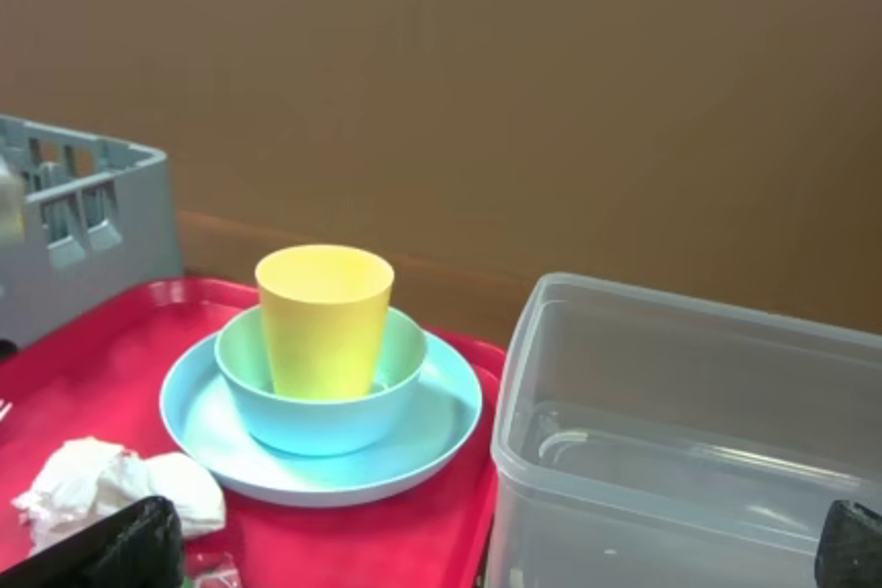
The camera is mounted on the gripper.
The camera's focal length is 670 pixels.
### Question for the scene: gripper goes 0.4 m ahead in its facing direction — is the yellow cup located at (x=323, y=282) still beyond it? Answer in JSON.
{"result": false}

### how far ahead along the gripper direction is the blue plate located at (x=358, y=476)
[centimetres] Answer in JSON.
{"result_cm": 20.3}

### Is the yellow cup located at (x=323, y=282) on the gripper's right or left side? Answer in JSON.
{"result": "left"}

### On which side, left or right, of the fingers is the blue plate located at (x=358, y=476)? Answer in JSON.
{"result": "left"}

